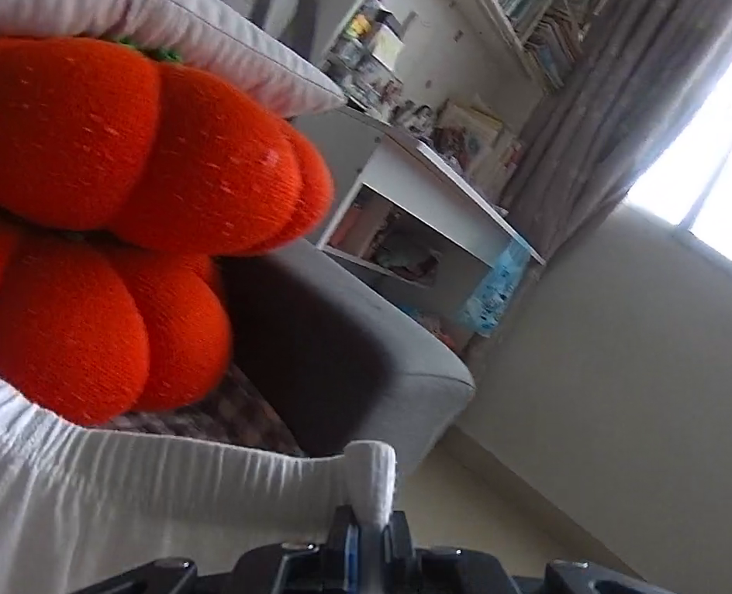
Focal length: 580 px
### Which one is farther, camera-wise: the point at (143,293) or the point at (595,231)?
The point at (595,231)

### Checking: how far is the point at (199,273) from the point at (121,70)?
Around 195 mm

### Which one's nearer, the point at (199,273) or the point at (702,168)?
The point at (199,273)

### So which is further, the point at (465,477) or the point at (426,375)?
The point at (465,477)

### how far away is the point at (121,70) from the camera in this shot
Around 289 mm

